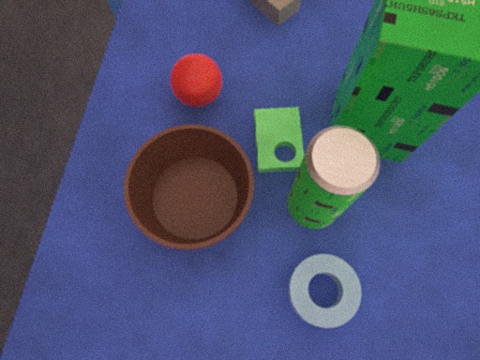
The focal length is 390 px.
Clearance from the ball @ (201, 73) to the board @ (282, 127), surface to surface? about 0.041 meters
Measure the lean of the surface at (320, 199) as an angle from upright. about 0°
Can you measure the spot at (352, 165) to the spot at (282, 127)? about 0.154 meters
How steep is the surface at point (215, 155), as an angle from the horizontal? about 65°
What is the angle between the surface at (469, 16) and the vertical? about 90°
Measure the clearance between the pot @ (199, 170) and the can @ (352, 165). about 0.035 meters
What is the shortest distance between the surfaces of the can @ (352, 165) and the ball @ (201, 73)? about 0.123 meters
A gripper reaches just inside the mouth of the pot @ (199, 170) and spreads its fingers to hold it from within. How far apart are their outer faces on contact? about 0.112 meters
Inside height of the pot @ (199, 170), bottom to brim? about 0.047 meters
